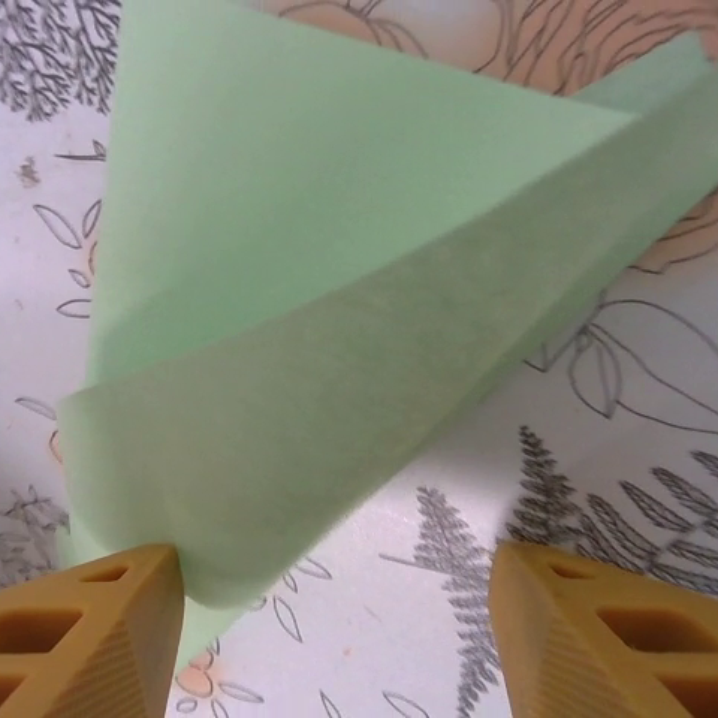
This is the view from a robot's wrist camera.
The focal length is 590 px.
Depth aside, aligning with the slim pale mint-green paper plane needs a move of 0.1 centimetres to the right and 5.2 centimetres up.
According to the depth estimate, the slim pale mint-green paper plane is 8.1 centimetres from the camera.
